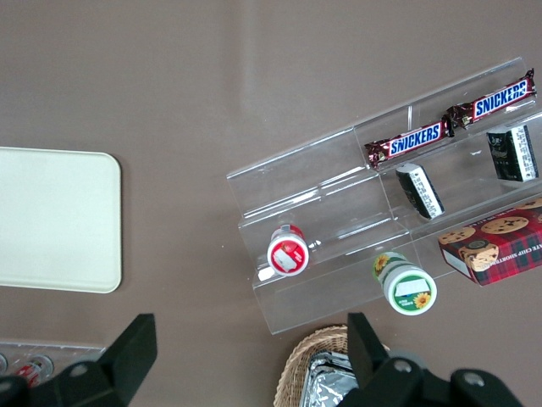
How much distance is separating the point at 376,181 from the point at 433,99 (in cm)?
15.8

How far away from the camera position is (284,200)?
57.3 centimetres

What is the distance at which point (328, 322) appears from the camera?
2.002ft

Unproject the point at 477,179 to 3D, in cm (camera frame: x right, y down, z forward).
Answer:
(33.2, -3.6, 55.9)

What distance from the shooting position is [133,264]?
61.1 centimetres

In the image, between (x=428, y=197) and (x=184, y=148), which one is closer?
(x=428, y=197)

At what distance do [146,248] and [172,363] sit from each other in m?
0.226

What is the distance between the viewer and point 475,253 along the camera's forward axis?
35.7cm

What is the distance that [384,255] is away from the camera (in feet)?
1.362

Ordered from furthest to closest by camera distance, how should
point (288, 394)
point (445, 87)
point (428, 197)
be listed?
point (288, 394) > point (445, 87) > point (428, 197)

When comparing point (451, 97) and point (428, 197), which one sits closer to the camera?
point (428, 197)

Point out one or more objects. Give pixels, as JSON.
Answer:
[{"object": "cream tray", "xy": [51, 218]}]

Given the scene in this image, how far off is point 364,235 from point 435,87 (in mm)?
265

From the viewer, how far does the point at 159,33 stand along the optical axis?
55.3cm

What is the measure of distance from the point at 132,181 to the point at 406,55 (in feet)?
1.654

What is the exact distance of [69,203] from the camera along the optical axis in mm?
606

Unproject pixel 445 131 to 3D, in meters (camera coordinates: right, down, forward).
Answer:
(0.240, -0.099, 0.477)

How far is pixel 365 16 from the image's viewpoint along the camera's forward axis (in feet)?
1.746
